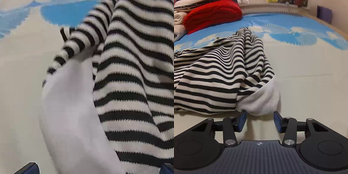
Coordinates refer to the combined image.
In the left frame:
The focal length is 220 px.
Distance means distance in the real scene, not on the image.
The distance from the spot at pixel (30, 112) to the spot at pixel (17, 107) is two centimetres.
The distance from the spot at pixel (11, 41) to the spot at pixel (74, 14) is thirteen centimetres.
The distance from the spot at pixel (32, 96) to the spot at pixel (26, 54) is ten centimetres.
